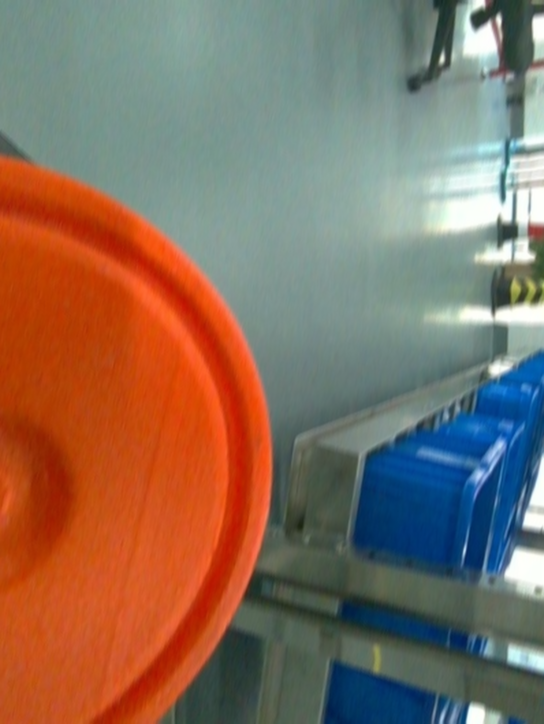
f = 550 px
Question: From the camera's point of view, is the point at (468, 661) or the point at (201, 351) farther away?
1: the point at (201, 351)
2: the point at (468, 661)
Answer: 2

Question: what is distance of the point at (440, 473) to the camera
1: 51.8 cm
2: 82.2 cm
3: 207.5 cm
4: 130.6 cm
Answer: 2

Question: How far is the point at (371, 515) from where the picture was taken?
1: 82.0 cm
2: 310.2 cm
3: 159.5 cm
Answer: 1

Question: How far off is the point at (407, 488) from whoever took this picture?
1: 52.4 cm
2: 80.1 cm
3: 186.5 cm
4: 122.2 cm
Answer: 2

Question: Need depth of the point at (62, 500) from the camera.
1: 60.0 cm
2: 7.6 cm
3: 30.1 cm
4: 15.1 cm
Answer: 2

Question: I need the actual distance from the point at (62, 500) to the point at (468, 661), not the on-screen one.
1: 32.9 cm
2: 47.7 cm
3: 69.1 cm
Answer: 3

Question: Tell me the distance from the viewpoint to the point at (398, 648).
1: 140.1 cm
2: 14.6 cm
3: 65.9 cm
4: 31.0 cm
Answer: 3

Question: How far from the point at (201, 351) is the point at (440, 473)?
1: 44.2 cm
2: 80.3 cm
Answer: 2

